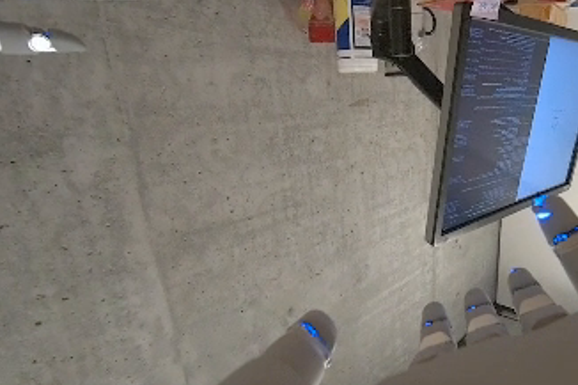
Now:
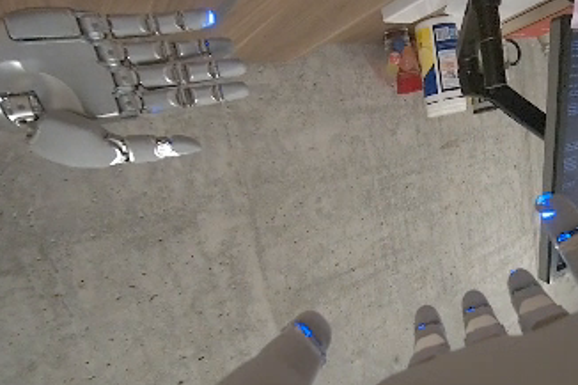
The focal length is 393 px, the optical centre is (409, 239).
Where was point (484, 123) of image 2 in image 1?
[396, 87]
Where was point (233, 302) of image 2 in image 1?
[107, 241]
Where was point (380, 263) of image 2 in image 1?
[279, 214]
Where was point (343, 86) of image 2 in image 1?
[249, 21]
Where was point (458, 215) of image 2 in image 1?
[363, 175]
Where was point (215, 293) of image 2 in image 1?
[84, 229]
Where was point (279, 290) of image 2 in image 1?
[163, 232]
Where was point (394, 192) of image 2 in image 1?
[299, 143]
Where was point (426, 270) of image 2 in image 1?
[327, 226]
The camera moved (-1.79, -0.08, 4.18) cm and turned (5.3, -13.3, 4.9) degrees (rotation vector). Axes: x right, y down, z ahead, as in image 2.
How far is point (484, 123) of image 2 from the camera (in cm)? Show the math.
Same point in image 1: (396, 87)
Lens distortion: small, but non-square pixels can throw off triangulation
Estimated depth ≈ 142.1 cm
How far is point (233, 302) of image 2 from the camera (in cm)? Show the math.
Same point in image 1: (107, 241)
Lens distortion: small
With the camera's turn undone = (107, 241) rotated by (-5.3, 13.3, -4.9) degrees = (233, 294)
Disparity in y = 294 - 302 = -8 px, too small to triangulate
Estimated depth ≈ 87.8 cm
